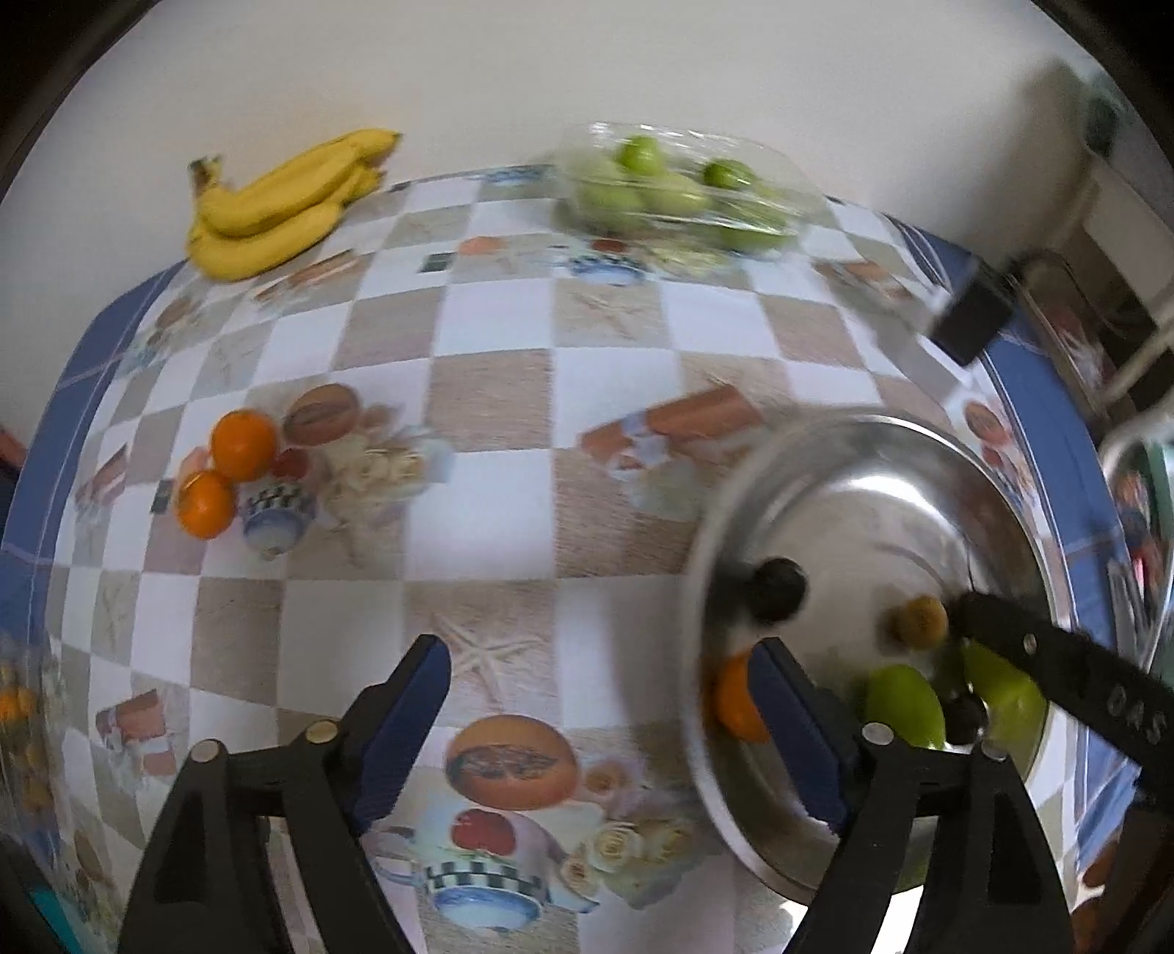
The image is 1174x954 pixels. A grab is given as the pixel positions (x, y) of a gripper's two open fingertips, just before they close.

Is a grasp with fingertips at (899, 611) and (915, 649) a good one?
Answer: No

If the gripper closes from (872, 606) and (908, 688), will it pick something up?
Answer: No

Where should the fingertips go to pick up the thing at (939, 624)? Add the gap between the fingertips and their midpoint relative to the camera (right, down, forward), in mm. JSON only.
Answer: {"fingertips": [[906, 564], [908, 692]], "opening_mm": 65, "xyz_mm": [152, 53, 175]}

